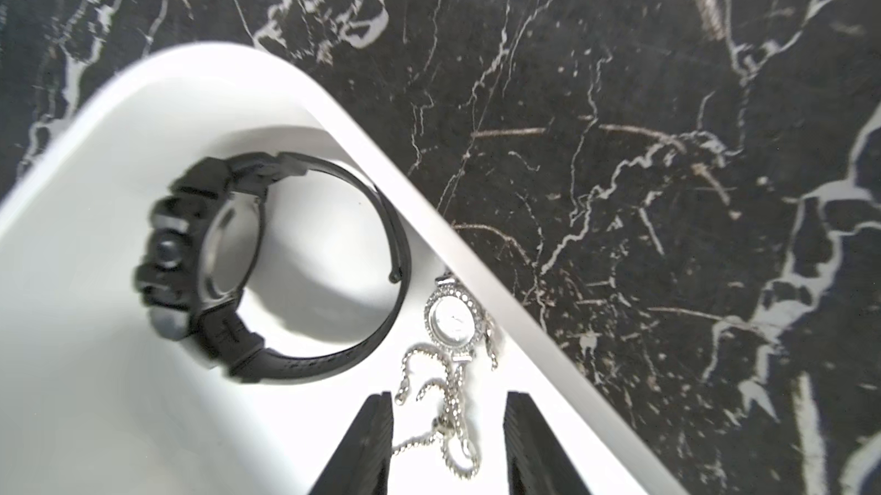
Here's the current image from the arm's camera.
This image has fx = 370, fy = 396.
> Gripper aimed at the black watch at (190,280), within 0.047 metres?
no
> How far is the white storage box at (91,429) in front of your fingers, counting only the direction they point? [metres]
0.026 metres
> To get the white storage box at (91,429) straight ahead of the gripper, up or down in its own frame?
down
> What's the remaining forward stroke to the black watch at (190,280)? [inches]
1.0 inches
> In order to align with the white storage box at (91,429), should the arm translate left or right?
left
